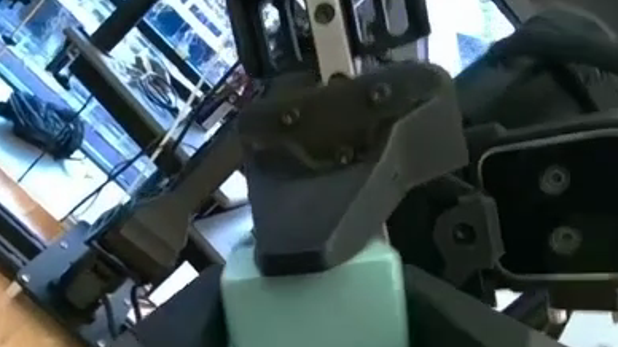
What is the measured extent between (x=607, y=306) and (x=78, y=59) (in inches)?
39.12

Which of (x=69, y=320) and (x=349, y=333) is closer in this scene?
(x=349, y=333)

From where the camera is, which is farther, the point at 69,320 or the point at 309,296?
the point at 69,320

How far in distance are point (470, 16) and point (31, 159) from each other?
267.4 centimetres

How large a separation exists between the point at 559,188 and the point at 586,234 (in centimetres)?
1.7

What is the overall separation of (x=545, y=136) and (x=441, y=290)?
105 mm

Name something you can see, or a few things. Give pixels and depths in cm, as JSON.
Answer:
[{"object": "small pale mint-green plastic block", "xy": [317, 338], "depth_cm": 8.7}]

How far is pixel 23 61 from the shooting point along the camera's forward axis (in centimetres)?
288.4

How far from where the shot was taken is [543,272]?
17.8 centimetres

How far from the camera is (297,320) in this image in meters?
0.087

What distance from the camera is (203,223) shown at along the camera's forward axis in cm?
99.5

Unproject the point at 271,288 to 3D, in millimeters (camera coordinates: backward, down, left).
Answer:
(-86, 20, 7)

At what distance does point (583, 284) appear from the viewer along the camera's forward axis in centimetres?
17.4

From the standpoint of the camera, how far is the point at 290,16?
0.161m

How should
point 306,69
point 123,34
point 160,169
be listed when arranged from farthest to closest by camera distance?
point 123,34, point 160,169, point 306,69

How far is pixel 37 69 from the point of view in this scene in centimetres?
291.3

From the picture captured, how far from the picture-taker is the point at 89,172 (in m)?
2.953

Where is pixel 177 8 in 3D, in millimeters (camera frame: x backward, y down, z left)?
(-3053, -982, 792)
